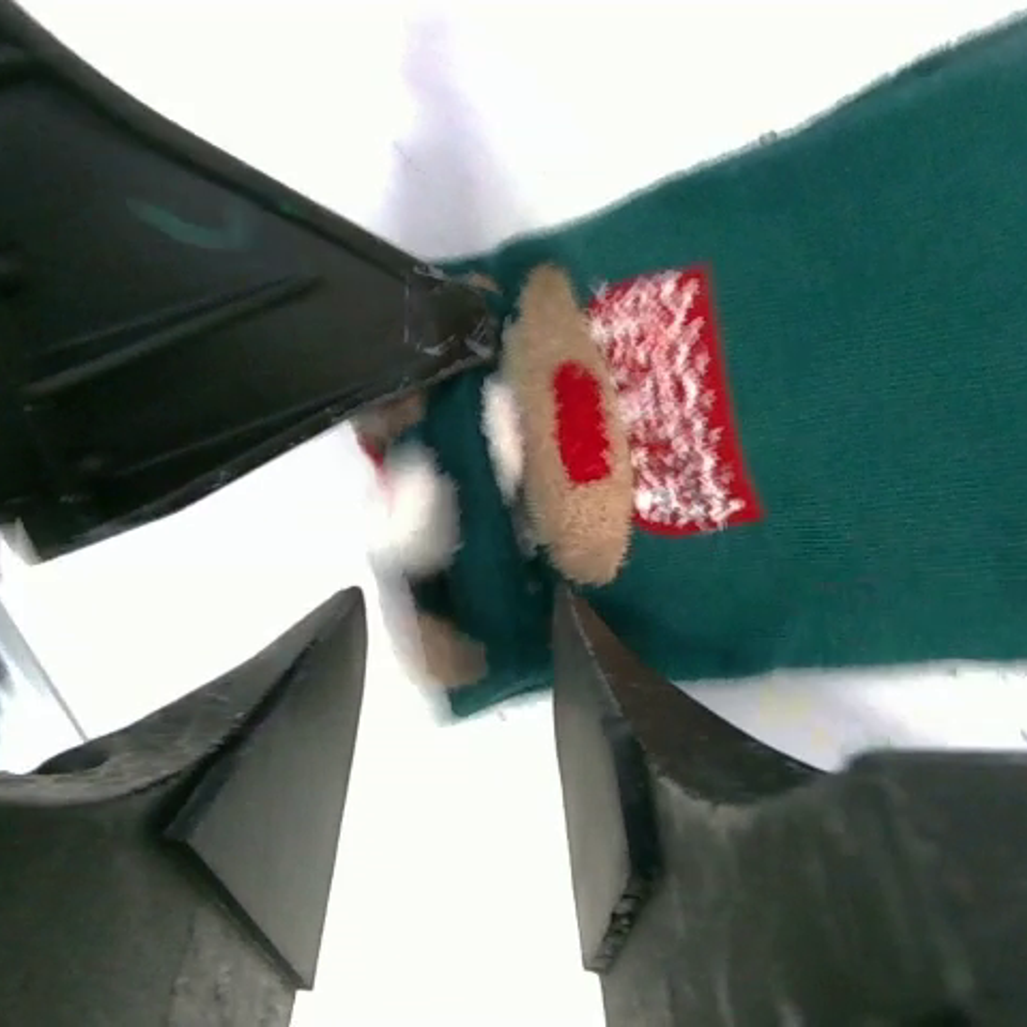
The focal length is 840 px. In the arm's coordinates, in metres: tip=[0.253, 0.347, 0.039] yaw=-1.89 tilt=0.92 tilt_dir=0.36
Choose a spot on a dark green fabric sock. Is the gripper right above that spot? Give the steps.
Dark green fabric sock: at (918, 277)
Where the gripper would land: (474, 606)
Error right in the image ≈ 0.067 m
Error up in the image ≈ 0.056 m
Image right, in the arm's axes = (cos(yaw), sin(yaw)) = (cos(-1.89), sin(-1.89)) = (-0.314, -0.949)
Image up, in the arm's axes = (-sin(yaw), cos(yaw)) = (0.949, -0.314)
Move = error right × image right + error up × image up = 0.067 × (-0.314, -0.949) + 0.056 × (0.949, -0.314) = (0.032, -0.081) m
Target = tip + move = (0.253, 0.347) + (0.032, -0.081) = (0.285, 0.266) m
Length of the move = √(0.032² + (-0.081)²) = 0.087 m
Lined up (within 0.02 m)? 0.087 ≥ 0.02, so no
